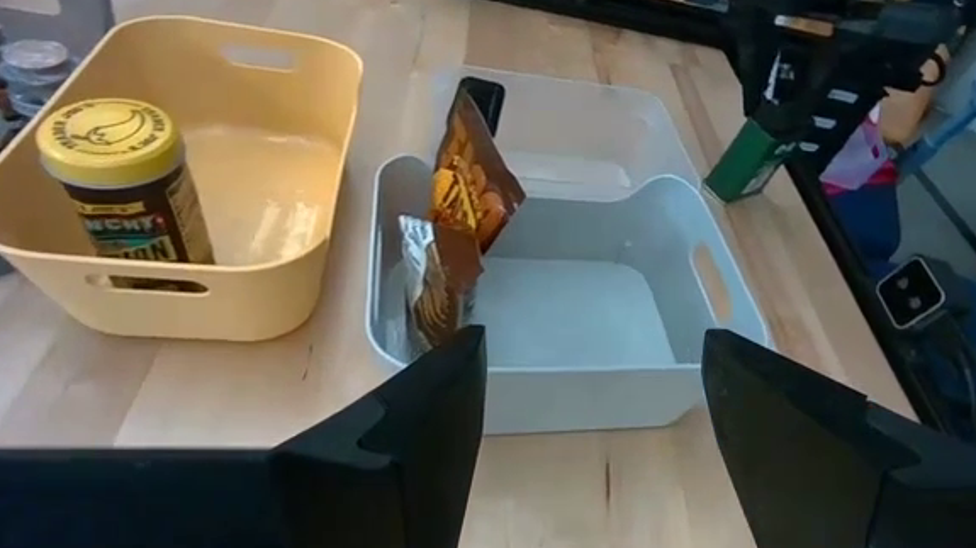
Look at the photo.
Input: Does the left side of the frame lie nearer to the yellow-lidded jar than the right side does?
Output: Yes.
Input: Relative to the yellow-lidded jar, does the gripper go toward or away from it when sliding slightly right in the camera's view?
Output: Away from.
